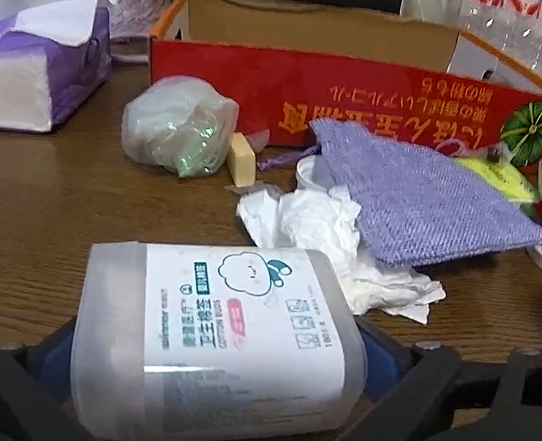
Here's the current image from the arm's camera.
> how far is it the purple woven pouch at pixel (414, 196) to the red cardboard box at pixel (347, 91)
10.3 centimeters.
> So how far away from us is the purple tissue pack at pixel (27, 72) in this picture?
27.4 centimeters.
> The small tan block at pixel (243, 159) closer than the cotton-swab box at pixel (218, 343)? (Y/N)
N.
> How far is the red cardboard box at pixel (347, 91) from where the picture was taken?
29.3 centimeters.
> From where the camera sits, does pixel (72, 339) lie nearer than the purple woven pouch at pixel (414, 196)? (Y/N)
Y.
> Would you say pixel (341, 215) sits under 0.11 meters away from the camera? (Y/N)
N.
